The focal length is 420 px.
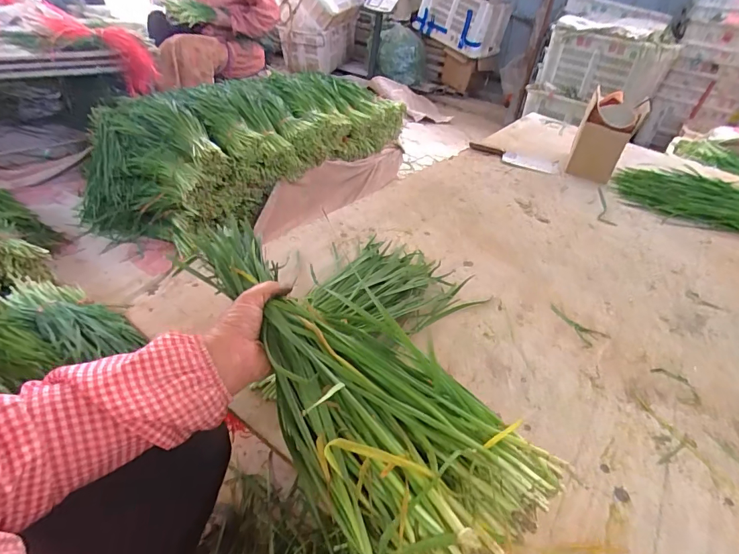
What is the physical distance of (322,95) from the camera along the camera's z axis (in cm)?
162.5

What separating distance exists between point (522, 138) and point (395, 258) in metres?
1.07

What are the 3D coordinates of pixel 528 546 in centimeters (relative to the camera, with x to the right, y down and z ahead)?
(16.1, 27.4, 42.4)

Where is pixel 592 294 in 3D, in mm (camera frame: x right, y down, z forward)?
(432, 33, 807)

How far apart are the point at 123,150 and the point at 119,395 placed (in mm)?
1248

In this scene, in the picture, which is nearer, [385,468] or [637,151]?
[385,468]

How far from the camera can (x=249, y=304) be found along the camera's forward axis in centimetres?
38.9

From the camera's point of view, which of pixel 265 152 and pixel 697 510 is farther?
pixel 265 152

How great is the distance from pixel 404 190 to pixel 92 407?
86.1 centimetres

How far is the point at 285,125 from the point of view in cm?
141.8

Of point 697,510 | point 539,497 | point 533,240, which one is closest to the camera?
point 539,497

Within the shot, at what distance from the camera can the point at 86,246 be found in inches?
50.29

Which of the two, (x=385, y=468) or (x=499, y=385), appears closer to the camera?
(x=385, y=468)

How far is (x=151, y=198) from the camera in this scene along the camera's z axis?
4.248 ft

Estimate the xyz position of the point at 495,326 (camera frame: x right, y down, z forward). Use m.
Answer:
(0.212, 0.084, 0.702)

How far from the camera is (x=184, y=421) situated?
1.067ft

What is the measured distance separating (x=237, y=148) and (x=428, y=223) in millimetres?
666

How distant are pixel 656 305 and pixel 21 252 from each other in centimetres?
140.7

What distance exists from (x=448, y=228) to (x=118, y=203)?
3.476 ft

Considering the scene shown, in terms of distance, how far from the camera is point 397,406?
1.102 ft

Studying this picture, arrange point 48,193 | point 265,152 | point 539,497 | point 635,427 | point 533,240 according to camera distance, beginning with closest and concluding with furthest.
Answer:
point 539,497
point 635,427
point 533,240
point 265,152
point 48,193

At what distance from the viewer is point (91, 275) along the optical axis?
47.89 inches

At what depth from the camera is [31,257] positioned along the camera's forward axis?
1017mm
